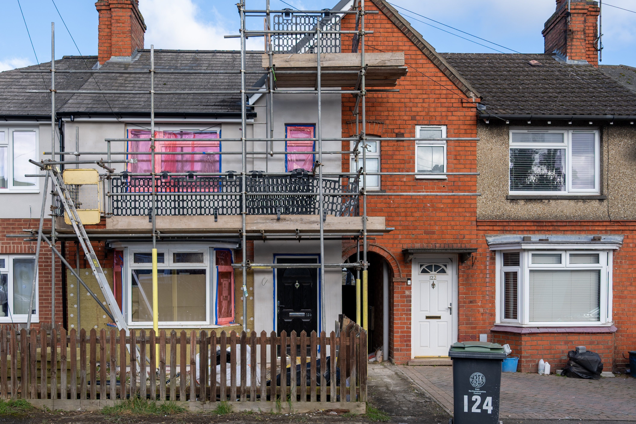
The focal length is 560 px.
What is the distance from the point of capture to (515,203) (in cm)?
1289

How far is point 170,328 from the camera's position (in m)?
11.4

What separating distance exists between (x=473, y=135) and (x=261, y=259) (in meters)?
5.57

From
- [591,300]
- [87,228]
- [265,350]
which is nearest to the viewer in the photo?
[265,350]

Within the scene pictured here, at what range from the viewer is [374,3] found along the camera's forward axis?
1290cm

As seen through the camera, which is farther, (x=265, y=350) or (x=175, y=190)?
(x=175, y=190)

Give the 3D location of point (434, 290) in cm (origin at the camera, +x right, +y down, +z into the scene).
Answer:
(262, 178, 1274)

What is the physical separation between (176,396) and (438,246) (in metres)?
6.77

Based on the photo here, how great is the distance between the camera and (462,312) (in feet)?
41.4

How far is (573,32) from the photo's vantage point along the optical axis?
15.9 meters

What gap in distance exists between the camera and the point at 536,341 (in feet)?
40.1

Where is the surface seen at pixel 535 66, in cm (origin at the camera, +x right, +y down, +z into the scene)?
(561, -375, 1511)

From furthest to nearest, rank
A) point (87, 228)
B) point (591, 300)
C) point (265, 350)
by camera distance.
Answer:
point (591, 300)
point (87, 228)
point (265, 350)

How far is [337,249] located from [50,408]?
6.24 meters

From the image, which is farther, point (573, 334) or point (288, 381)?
point (573, 334)

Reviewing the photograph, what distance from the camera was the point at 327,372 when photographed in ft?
26.7

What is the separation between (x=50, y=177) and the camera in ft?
35.8

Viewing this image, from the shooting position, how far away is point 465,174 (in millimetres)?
10408

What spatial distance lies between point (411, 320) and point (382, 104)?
4880 mm

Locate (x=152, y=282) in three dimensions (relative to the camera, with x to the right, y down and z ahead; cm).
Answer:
(-316, 134, 1049)

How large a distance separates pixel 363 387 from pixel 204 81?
838 cm

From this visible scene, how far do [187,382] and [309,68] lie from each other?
632cm

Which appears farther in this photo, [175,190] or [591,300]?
[591,300]
